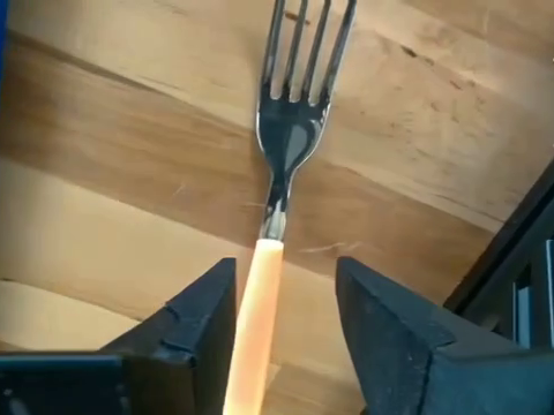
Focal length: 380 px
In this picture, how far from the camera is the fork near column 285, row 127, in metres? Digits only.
0.131

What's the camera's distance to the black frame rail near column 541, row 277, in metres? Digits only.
0.137

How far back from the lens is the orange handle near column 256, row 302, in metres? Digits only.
0.152

